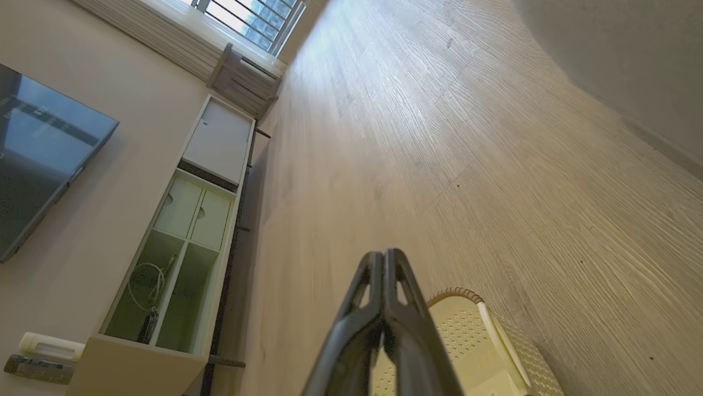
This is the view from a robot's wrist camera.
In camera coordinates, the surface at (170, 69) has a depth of 3404 mm.
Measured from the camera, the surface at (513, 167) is 667 mm away.
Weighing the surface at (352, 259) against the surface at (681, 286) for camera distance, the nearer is the surface at (681, 286).
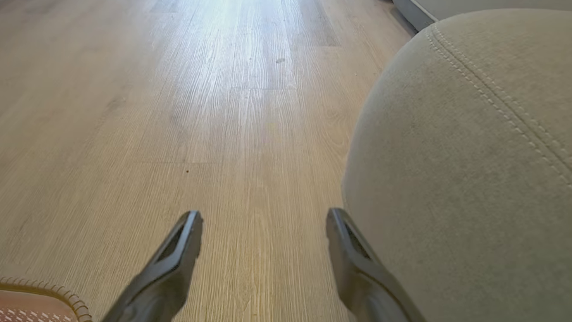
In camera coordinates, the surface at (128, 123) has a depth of 721 mm.
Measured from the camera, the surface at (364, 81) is 934 mm away.
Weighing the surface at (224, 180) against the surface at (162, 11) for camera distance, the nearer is the surface at (224, 180).
